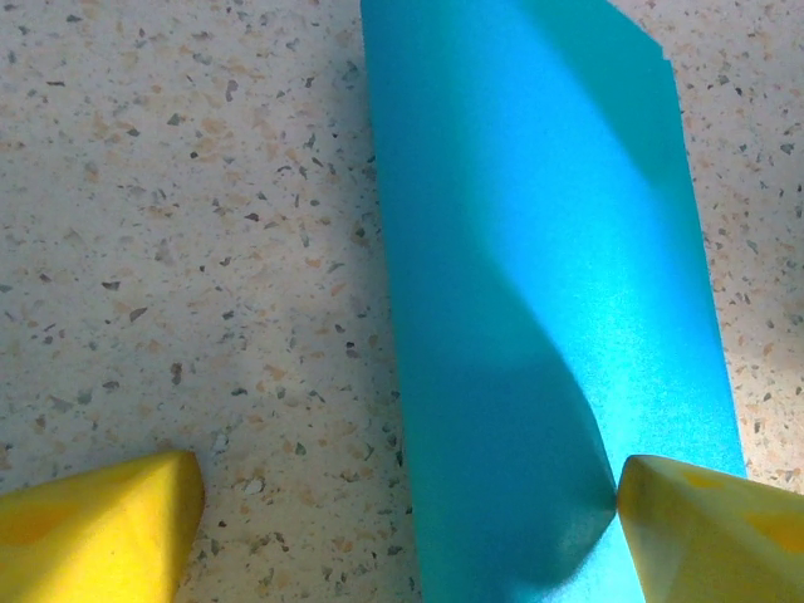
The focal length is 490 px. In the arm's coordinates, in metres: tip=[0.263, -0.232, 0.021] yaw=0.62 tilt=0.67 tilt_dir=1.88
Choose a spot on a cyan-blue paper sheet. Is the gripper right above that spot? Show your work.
Cyan-blue paper sheet: at (559, 351)
Spot straight below the gripper: (408, 480)
Gap right in the picture ≈ 0.025 m
Gap up in the picture ≈ 0.024 m
Picture right, in the arm's axes = (cos(yaw), sin(yaw)) = (cos(0.62), sin(0.62)) = (0.814, 0.581)
Picture up, in the arm's axes = (-sin(yaw), cos(yaw)) = (-0.581, 0.814)
Move = gap right × picture right + gap up × picture up = 0.025 × (0.814, 0.581) + 0.024 × (-0.581, 0.814) = (0.006, 0.034) m
Target = tip + move = (0.263, -0.232) + (0.006, 0.034) = (0.269, -0.198) m
Distance to move = √(0.006² + 0.034²) = 0.035 m
Lined up (within 0.02 m)? 0.035 ≥ 0.02, so no
